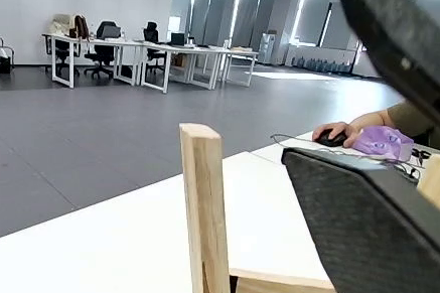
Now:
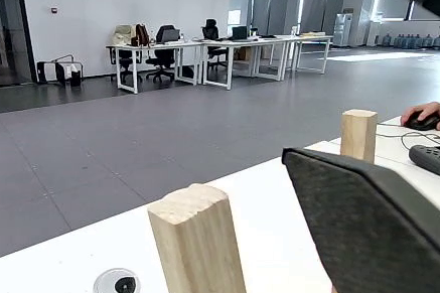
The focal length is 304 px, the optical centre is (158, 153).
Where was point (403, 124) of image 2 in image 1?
[314, 139]
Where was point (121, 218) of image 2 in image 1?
[17, 239]
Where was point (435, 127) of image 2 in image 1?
[342, 144]
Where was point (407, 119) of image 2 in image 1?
[318, 135]
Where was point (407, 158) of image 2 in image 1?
hidden
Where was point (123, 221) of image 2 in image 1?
[19, 242]
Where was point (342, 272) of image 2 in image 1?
on the gripper
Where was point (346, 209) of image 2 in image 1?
on the gripper
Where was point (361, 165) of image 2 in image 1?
on the gripper
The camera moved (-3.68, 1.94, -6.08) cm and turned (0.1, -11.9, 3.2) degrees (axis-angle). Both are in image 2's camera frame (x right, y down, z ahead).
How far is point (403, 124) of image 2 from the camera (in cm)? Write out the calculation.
Match in image 1: (314, 139)
Lens distortion: small
With the camera's turn undone = (314, 139) rotated by (-0.1, 11.9, -3.2) degrees = (403, 126)
Disparity in y = 126 - 124 = 2 px, too small to triangulate
Estimated depth ≈ 95.8 cm
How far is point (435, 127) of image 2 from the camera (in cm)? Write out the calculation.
Match in image 1: (342, 144)
Lens distortion: small
With the camera's turn undone = (342, 144) rotated by (-0.1, 11.9, -3.2) degrees = (441, 129)
Disparity in x = 441 - 435 = 6 px, too small to triangulate
Estimated depth ≈ 88.8 cm
